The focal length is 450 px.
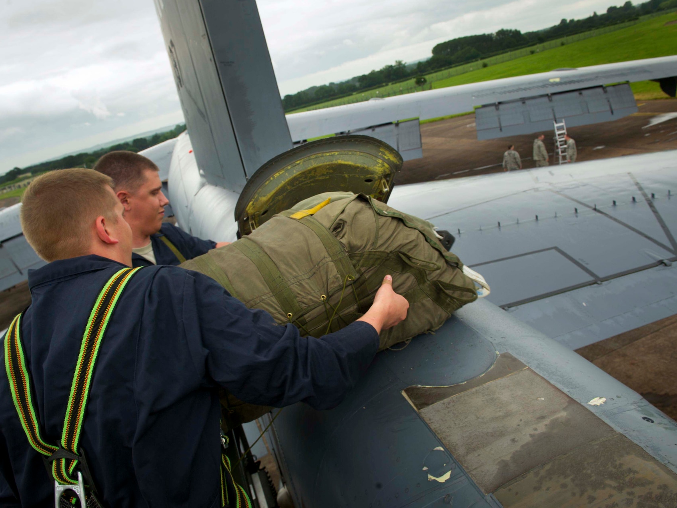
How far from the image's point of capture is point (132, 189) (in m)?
3.20

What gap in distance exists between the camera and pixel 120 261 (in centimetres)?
191

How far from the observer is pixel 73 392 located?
4.91 ft

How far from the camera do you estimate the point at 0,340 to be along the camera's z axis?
184 centimetres

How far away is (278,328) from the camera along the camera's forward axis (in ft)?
5.63

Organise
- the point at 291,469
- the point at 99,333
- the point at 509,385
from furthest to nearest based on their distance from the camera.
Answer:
the point at 291,469 → the point at 509,385 → the point at 99,333

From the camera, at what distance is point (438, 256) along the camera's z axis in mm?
2423

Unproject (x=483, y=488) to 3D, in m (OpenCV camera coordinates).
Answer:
(0.53, 0.86, 1.67)

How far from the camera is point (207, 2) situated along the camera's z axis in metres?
4.53

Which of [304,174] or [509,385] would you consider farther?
[304,174]

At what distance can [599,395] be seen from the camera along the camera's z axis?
6.61 feet

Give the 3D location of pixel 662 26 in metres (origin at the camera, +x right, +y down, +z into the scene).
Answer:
(27.66, -19.47, 38.85)

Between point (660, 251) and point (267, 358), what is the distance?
4664 mm

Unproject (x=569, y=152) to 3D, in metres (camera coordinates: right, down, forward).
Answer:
(7.28, -3.19, 14.28)

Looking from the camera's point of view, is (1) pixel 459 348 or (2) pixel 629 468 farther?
(1) pixel 459 348

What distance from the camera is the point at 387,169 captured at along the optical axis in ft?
12.1

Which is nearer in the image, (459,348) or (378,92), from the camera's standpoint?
(459,348)

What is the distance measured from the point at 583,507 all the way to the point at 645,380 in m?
5.72

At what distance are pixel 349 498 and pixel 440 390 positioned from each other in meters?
0.65

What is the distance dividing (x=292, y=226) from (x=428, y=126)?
38809mm

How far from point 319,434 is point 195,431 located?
87 centimetres

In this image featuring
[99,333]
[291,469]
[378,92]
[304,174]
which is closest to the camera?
[99,333]

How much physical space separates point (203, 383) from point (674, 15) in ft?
178
